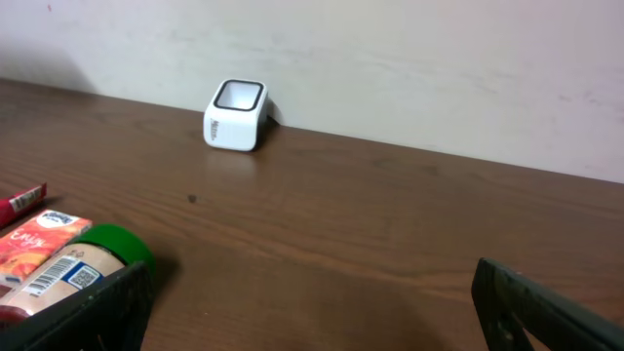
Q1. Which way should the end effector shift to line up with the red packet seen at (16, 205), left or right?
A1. left

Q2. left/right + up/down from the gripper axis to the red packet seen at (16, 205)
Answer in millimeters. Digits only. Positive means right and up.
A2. -311, -96

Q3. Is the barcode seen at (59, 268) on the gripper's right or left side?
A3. left

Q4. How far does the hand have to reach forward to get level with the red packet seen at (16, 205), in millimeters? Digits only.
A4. 213

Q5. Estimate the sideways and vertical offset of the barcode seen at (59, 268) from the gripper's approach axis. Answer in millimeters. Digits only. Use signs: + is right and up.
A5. -168, -74

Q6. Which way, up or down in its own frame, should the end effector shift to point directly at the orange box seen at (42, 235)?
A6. down

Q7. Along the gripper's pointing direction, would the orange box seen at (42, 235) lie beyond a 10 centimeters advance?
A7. yes

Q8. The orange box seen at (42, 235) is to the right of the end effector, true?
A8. no

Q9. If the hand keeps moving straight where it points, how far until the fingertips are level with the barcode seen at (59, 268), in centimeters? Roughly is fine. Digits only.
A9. 9

